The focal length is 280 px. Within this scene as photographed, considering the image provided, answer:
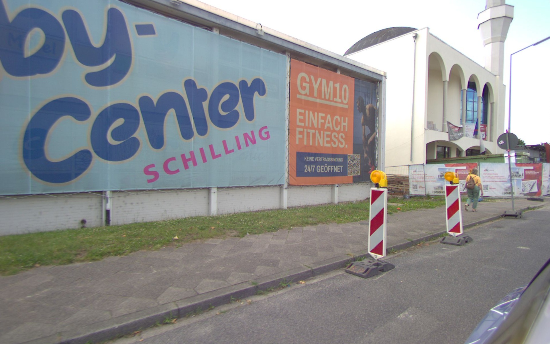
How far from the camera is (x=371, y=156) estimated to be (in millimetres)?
17854

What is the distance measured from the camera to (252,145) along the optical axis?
1243 cm

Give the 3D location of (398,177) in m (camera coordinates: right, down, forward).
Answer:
(9.87, 0.68, 22.15)

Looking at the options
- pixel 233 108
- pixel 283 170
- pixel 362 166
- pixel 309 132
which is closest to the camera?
pixel 233 108

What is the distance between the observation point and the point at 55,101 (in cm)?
824

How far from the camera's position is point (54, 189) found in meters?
8.31

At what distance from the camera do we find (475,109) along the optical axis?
31673 millimetres

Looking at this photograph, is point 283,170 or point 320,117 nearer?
point 283,170

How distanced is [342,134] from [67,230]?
13124 millimetres

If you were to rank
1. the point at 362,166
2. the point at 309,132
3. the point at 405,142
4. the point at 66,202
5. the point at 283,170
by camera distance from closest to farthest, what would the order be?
1. the point at 66,202
2. the point at 283,170
3. the point at 309,132
4. the point at 362,166
5. the point at 405,142

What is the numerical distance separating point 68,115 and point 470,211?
13622 mm

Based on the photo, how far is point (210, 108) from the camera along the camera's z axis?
1120 centimetres

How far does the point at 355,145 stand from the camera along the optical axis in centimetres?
1693

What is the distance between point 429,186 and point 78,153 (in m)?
17.1

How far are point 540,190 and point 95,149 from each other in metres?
20.8

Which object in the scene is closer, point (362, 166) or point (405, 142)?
point (362, 166)

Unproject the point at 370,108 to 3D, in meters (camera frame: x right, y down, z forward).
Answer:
(6.11, -3.56, 17.57)

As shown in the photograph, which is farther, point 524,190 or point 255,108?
point 524,190

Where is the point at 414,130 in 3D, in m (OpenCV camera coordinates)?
(11.10, -2.83, 22.02)

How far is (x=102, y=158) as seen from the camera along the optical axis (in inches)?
354

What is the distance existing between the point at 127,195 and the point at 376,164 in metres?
14.4

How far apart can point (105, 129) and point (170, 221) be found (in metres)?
3.67

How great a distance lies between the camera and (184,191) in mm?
10954
